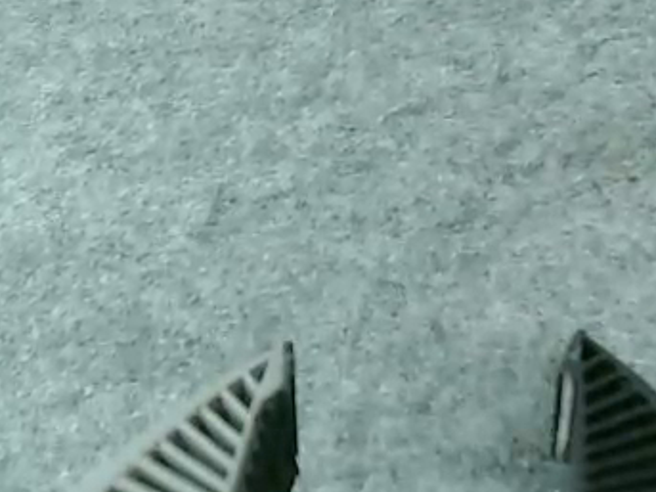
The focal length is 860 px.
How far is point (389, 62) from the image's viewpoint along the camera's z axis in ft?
0.85

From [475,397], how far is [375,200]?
63 mm

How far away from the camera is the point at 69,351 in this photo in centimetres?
23.6

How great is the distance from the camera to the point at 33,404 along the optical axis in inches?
9.06

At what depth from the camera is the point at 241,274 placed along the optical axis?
0.765ft

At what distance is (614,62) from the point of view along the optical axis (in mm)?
236

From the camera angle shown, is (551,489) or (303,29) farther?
(303,29)

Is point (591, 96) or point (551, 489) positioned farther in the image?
point (591, 96)

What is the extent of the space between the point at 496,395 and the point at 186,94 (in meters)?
0.14

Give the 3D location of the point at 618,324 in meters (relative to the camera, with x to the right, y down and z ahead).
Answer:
(0.068, 0.018, 0.198)

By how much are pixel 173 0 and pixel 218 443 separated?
0.22 meters

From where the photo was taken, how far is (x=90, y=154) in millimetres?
271

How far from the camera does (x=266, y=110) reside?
10.30 inches

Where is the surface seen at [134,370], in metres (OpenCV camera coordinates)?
(-0.049, 0.032, 0.227)

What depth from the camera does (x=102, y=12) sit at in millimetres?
306

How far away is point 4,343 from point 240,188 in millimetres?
76

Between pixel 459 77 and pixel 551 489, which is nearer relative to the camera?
pixel 551 489

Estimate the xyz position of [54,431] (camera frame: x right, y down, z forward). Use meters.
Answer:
(-0.068, 0.046, 0.224)

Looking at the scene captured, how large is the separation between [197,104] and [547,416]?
14.5 centimetres

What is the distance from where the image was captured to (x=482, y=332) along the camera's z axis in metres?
0.21

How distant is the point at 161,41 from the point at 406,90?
3.55 inches
